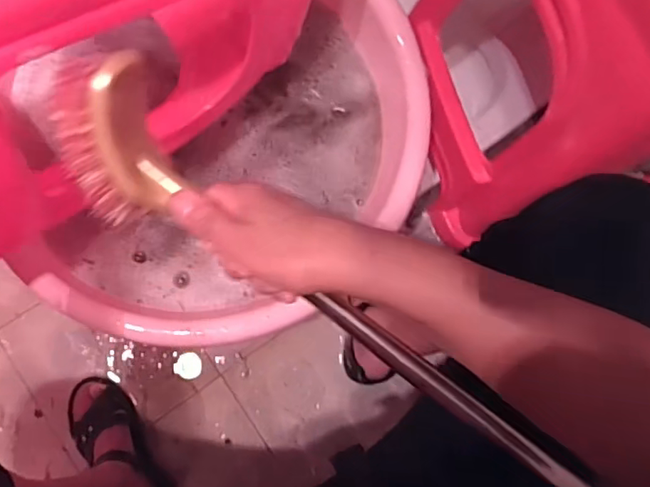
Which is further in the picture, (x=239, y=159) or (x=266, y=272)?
(x=239, y=159)

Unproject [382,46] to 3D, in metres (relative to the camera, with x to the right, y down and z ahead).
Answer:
(0.071, -0.258, 0.750)

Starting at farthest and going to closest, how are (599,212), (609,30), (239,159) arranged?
(239,159)
(599,212)
(609,30)

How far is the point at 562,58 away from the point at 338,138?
30.4 cm

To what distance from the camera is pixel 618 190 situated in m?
0.526

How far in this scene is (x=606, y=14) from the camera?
1.619 feet

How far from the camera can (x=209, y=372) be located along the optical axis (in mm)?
842

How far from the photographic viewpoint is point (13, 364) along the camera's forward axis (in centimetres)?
81.4

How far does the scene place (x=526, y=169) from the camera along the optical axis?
0.708 metres

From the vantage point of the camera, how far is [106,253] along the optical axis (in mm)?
702

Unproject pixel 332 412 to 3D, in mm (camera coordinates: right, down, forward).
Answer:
(6, 249, 861)

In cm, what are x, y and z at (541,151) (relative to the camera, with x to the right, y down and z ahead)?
(23.8, -10.5, 67.2)

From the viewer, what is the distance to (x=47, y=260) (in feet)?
2.190

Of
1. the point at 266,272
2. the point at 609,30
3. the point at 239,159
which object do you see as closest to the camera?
the point at 266,272

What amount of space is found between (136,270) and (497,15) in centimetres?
71.0

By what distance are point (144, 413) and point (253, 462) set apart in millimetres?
174

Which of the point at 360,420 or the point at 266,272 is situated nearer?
the point at 266,272

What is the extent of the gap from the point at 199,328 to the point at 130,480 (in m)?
0.210

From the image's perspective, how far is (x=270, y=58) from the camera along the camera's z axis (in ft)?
1.965

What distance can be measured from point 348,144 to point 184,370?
408 millimetres

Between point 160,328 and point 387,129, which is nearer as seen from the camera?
point 160,328

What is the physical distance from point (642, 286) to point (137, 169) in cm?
42.9

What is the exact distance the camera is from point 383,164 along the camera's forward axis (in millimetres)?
774
